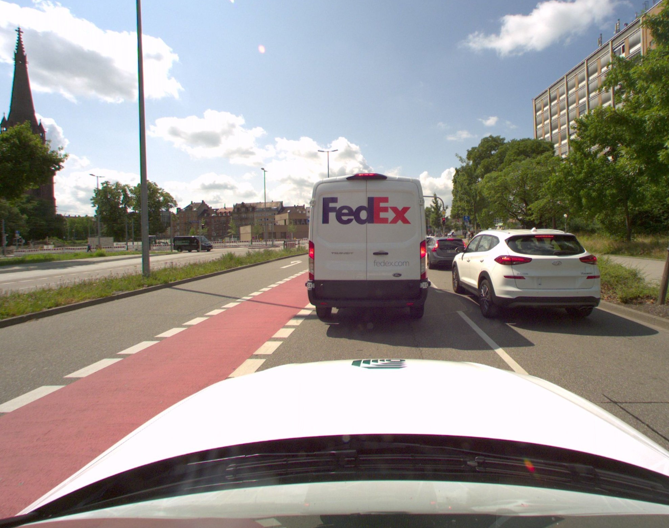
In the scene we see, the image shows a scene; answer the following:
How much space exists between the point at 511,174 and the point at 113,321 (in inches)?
1164

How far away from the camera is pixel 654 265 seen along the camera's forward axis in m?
10.5

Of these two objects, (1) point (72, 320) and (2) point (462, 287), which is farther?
(2) point (462, 287)

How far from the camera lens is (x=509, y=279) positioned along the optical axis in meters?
5.20

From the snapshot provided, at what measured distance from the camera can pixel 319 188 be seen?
215 inches

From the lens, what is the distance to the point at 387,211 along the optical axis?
520 centimetres

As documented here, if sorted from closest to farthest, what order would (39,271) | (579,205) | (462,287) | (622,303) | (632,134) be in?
(632,134)
(622,303)
(462,287)
(579,205)
(39,271)

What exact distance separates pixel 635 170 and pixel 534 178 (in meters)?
23.9

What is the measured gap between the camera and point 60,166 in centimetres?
2713

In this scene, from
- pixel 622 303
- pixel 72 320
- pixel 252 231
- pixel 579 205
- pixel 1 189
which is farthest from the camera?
pixel 252 231

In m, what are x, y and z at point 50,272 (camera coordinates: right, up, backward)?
(-15.48, -0.32, -20.38)

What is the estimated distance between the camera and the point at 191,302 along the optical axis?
8266 millimetres

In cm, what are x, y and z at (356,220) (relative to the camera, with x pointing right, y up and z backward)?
(38, 71, -529)

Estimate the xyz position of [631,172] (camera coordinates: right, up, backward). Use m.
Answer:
(5.65, 1.70, -5.47)

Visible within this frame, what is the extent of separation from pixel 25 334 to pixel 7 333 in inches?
9.7

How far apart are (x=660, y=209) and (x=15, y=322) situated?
35.4 meters

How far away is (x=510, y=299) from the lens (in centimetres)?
517

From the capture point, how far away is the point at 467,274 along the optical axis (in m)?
7.28

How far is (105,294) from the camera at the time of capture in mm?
8763

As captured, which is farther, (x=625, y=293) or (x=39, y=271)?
(x=39, y=271)

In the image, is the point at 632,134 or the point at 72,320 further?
the point at 72,320

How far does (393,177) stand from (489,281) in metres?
2.52

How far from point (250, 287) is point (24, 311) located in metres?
4.73
